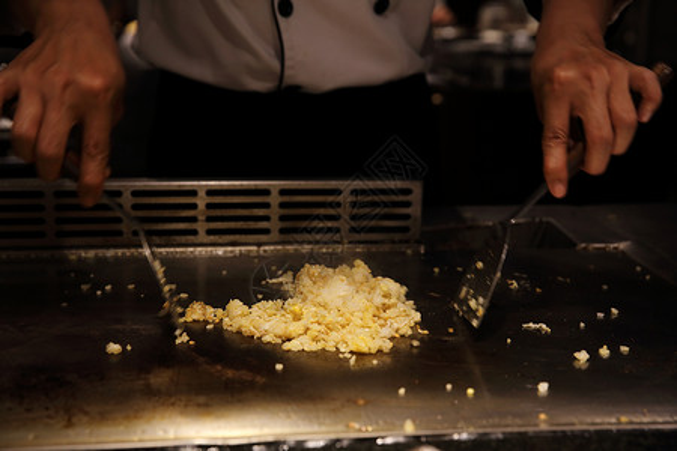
Is the metal spatula at pixel (145, 245) more than 24 inches from where the picture was taken?
Options: Yes | No
Yes
How far back from the lens is the metal scraper at pixel (501, 238)?
Options: 40.6 inches | 20.4 inches
40.6 inches
camera to the food on griddle at pixel (322, 311) distance pls
Options: 99.0 inches | 61.6 inches | 38.3 inches
38.3 inches
